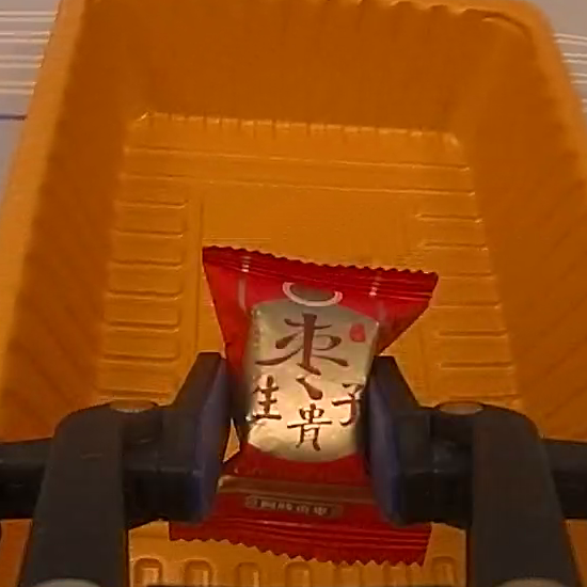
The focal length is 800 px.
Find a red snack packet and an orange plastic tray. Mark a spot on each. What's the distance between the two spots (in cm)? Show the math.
Red snack packet: pixel (306, 334), depth: about 15.0 cm
Orange plastic tray: pixel (342, 123), depth: about 37.6 cm
Gap in the image plane: about 5.9 cm
Depth gap = 37.6 - 15.0 = 22.6 cm
Straight-line distance = sqrt(gap in the image plane^2 + depth gap^2) = sqrt(5.9^2 + 22.6^2) = 23.4 cm
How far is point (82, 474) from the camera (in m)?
0.083
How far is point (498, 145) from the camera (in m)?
0.348
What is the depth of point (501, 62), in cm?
35.5
